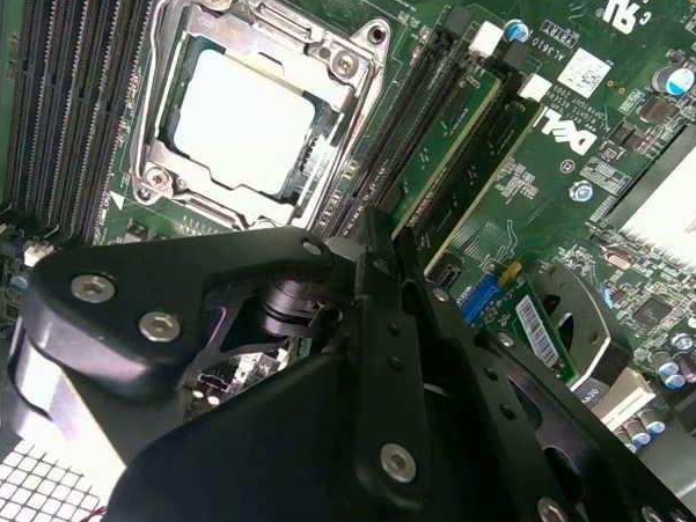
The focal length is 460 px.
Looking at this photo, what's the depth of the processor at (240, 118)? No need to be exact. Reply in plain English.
The processor at (240, 118) has a depth from the camera of 16 cm.
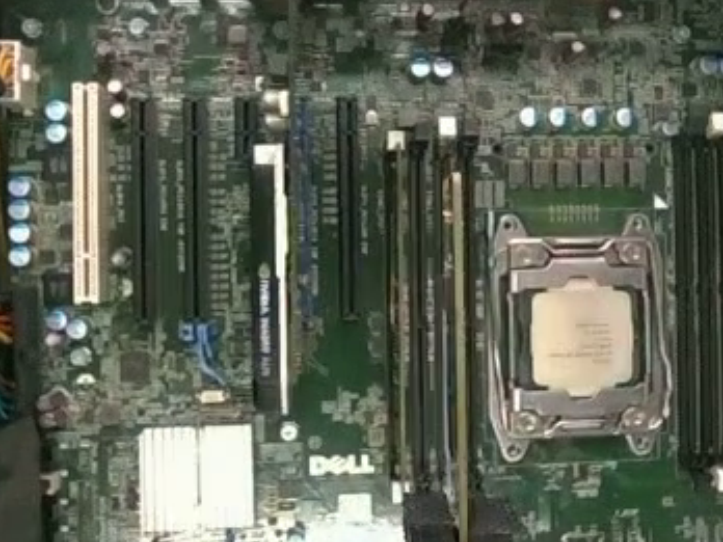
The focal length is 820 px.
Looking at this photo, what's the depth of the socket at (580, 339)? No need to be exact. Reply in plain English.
The socket at (580, 339) has a depth from the camera of 34 cm.
